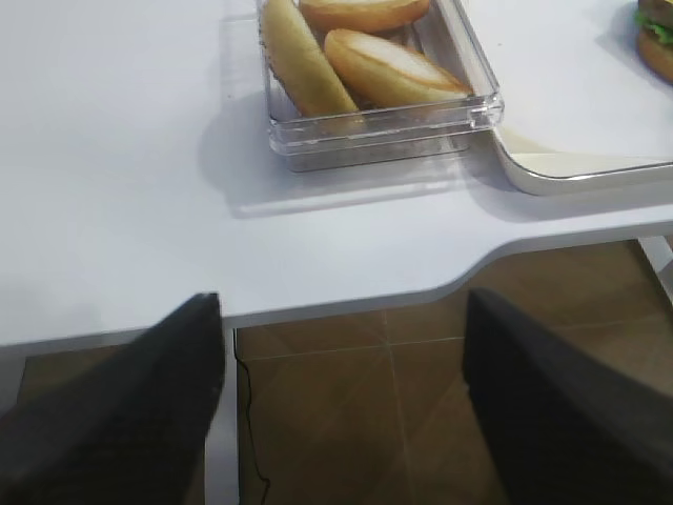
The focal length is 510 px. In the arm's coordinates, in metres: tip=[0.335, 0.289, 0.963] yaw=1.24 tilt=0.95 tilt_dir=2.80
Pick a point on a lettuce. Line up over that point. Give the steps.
Lettuce: at (644, 23)
Where the gripper would land: (336, 459)
Error right in the image: about 0.243 m
Error up in the image: about 0.306 m
Image right, in the arm's axes = (cos(yaw), sin(yaw)) = (cos(1.24), sin(1.24)) = (0.325, 0.946)
Image up, in the arm's axes = (-sin(yaw), cos(yaw)) = (-0.946, 0.325)
Move = error right * image right + error up * image up = 0.243 * (0.325, 0.946) + 0.306 * (-0.946, 0.325) = (-0.211, 0.329) m
Target = tip + move = (0.335, 0.289) + (-0.211, 0.329) = (0.124, 0.618) m
Distance to move = sqrt((-0.211)^2 + 0.329^2) = 0.391 m
Lined up already (within 0.02 m)? 0.391 >= 0.02, so no
